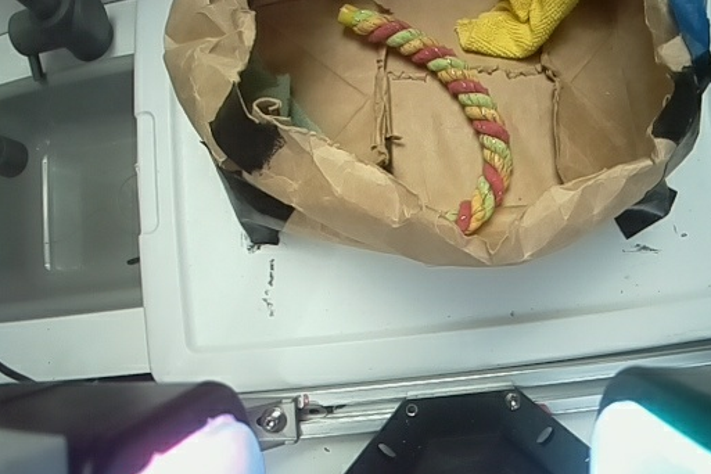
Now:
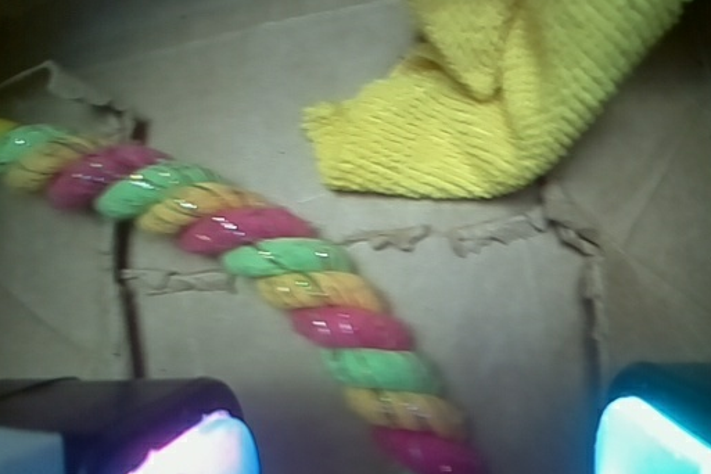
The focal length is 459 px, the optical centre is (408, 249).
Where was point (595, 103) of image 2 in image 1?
[557, 19]
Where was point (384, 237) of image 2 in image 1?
[481, 68]
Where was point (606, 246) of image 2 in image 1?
[563, 80]
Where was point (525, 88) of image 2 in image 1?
[536, 16]
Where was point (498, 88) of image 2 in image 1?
[528, 17]
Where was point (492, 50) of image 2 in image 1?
[527, 3]
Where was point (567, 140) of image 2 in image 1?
[549, 33]
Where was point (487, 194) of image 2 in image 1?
[520, 55]
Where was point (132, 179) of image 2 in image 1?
[401, 32]
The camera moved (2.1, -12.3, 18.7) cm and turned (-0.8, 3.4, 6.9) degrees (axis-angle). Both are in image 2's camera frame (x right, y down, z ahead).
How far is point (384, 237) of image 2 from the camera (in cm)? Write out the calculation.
Match in image 1: (481, 68)
Lens distortion: small
With the camera's turn undone = (481, 68) rotated by (0.8, -3.4, -6.9) degrees = (431, 56)
Shift in y = 56 − 237 = -181 px
Pixels from centre = 56 − 249 = -193 px
Depth = (focal length × move down − pixels from centre × move ahead) / shift = (459 × (-12.3) − (-193) × 18.7) / (-181) = (-5645.7 − (-3609.1)) / (-181) = -2036.6 / (-181) = 11.3 cm
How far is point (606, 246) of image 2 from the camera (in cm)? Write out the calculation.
Match in image 1: (563, 80)
Lens distortion: small
With the camera's turn undone = (563, 80) rotated by (0.8, -3.4, -6.9) degrees = (513, 60)
Shift in y = 60 − 246 = -186 px
Pixels from centre = 60 − 249 = -189 px
Depth = (focal length × move down − pixels from centre × move ahead) / shift = (459 × (-12.3) − (-189) × 18.7) / (-186) = (-5645.7 − (-3534.3)) / (-186) = -2111.4 / (-186) = 11.4 cm
